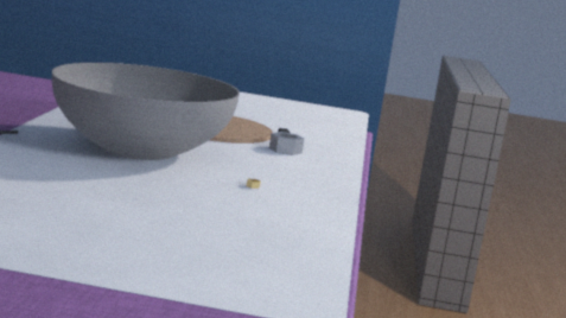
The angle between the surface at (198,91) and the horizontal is 75 degrees.
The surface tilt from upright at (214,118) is 15 degrees.
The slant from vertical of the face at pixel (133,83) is 18 degrees.
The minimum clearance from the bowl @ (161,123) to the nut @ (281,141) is 6 cm.
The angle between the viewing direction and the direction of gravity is 76 degrees.
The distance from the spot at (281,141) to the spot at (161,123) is 15 cm.
